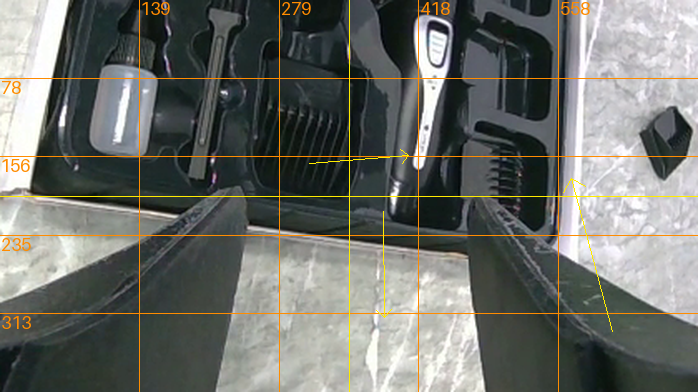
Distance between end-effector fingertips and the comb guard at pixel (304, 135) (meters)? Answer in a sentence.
The gap between the jaw tips and the comb guard at pixel (304, 135) is about 0.131m.

